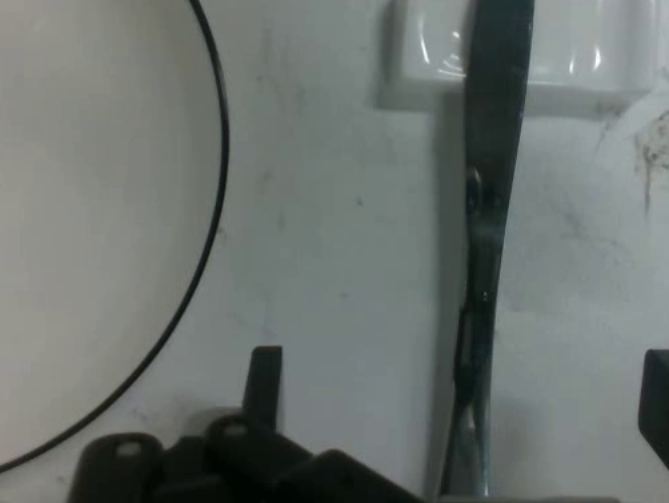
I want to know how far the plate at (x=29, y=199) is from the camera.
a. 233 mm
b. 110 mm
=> a. 233 mm
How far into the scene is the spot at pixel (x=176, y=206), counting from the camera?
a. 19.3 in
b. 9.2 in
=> b. 9.2 in
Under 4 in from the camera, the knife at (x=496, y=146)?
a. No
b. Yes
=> a. No
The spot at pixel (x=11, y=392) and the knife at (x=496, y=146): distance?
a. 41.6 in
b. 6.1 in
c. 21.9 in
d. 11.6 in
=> b. 6.1 in
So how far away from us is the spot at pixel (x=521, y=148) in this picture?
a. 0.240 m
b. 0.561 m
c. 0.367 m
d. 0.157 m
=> a. 0.240 m
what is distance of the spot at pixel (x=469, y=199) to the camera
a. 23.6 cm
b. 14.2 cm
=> a. 23.6 cm
